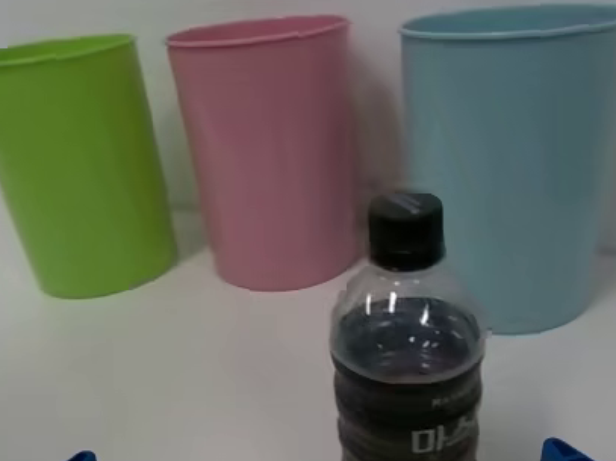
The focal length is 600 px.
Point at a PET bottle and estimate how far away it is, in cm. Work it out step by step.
Location: (407, 389)
Endpoints: (333, 378), (480, 378)
Span in the image = 480 - 333 = 147 px
Actual span ~ 6.2 cm
Distance = focal length * actual span / span in the image = 600 * 6.2 / 147 = 25.3 cm
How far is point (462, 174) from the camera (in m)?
0.409
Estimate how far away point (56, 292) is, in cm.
57.8
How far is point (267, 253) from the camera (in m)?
0.537
